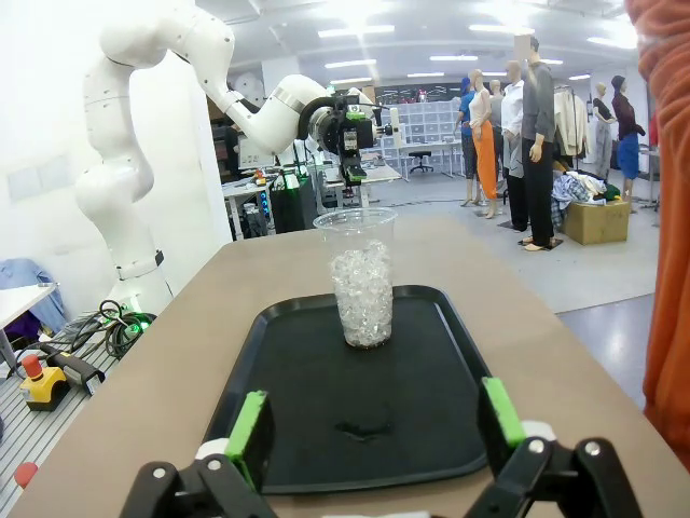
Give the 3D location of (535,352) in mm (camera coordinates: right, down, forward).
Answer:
(197, 81, 355)

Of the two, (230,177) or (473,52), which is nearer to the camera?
(230,177)

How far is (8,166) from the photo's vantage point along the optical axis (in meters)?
1.743

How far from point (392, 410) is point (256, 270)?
1.605 ft

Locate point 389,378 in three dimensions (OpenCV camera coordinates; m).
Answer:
(0.050, 0.102, 0.366)

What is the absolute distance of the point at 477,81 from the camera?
12.399ft

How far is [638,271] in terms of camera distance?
2288 millimetres

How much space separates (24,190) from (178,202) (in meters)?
1.122

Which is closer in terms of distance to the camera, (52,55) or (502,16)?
(52,55)

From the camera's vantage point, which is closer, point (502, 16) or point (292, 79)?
point (292, 79)

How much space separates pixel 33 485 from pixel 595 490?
1.399 ft

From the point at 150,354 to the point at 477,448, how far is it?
42.4 centimetres

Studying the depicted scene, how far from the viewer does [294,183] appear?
122.05 inches

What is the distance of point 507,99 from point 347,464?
3665 mm

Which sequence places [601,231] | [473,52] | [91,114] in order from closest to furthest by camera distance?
[91,114] < [601,231] < [473,52]

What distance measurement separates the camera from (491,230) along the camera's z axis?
143.76 inches

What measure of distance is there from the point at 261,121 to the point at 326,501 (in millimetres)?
684

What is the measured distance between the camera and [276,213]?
313.9 centimetres

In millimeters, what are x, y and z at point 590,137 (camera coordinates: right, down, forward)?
(3287, -1745, 4184)

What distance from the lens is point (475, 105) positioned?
12.195ft

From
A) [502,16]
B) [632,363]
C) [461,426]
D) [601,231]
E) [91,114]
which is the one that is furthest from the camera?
[502,16]

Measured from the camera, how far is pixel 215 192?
1951 millimetres

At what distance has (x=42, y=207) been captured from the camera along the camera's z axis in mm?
1865
